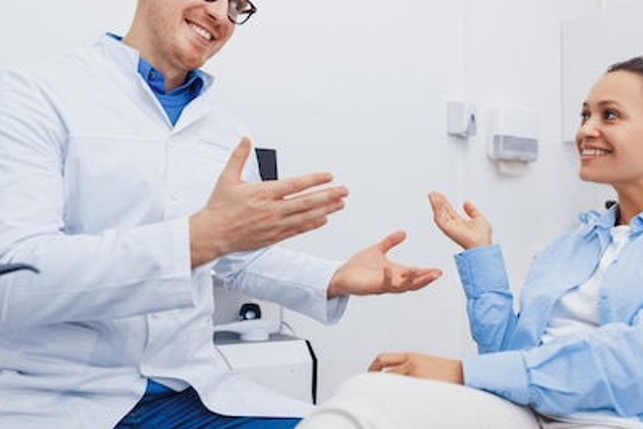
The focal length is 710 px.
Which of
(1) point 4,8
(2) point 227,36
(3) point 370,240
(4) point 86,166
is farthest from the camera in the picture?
(3) point 370,240

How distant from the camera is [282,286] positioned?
57.4 inches

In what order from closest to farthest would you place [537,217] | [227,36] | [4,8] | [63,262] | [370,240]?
1. [63,262]
2. [227,36]
3. [4,8]
4. [370,240]
5. [537,217]

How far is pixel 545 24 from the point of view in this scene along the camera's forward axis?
308 cm

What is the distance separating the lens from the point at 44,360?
3.87 ft

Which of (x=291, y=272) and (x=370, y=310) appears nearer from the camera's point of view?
(x=291, y=272)

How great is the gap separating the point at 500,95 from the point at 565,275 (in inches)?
64.5

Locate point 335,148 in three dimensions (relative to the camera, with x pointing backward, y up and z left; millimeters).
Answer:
(-2425, 228, -48)

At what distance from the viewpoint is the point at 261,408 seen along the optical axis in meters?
1.30

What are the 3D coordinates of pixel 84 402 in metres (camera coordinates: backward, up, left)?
(-1.16, -0.30, 0.37)

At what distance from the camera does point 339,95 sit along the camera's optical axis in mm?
2441

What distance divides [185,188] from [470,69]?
1.77 m

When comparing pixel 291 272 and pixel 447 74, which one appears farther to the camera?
pixel 447 74

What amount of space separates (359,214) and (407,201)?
24cm

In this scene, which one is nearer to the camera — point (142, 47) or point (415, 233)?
point (142, 47)

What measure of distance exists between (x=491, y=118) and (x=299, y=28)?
926 millimetres

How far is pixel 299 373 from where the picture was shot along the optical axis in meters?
1.85

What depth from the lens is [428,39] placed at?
2.69m

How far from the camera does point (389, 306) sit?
260cm

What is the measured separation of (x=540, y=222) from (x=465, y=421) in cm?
215

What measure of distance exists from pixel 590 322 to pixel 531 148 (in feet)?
5.63

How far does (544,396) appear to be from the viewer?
1.10 meters

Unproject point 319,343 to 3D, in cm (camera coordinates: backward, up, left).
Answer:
(-241, -43, 1)
